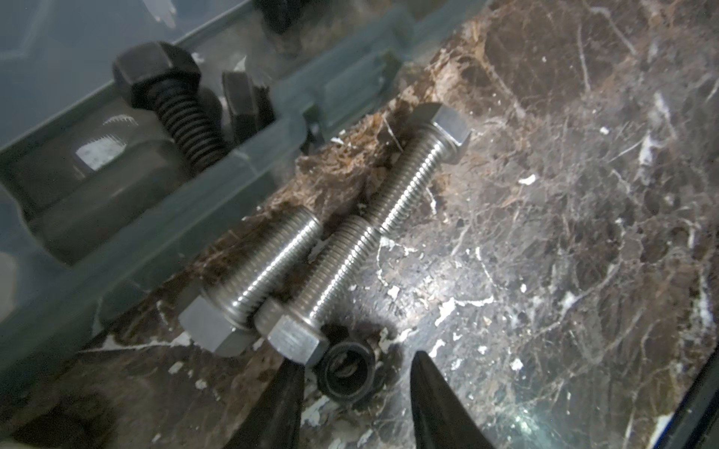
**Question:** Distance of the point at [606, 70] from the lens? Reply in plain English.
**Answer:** The point at [606, 70] sits about 5.5 inches away.

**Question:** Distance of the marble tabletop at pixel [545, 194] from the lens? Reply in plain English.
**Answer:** The marble tabletop at pixel [545, 194] sits about 5.0 inches away.

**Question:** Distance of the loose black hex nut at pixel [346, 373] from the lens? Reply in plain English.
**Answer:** The loose black hex nut at pixel [346, 373] sits about 4.0 inches away.

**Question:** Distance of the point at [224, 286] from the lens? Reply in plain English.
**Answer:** The point at [224, 286] sits about 3.1 inches away.

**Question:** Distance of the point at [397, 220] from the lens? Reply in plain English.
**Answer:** The point at [397, 220] sits about 3.8 inches away.

